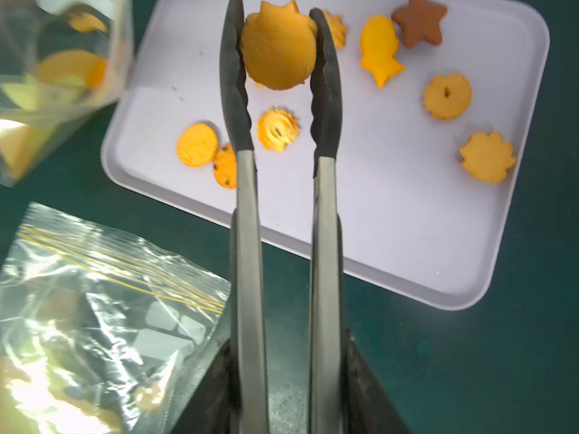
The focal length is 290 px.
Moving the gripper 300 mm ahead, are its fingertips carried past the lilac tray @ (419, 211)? Yes
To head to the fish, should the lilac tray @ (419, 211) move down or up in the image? Up
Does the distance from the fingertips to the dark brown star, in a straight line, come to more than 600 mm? No
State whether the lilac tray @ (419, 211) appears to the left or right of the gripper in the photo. Right
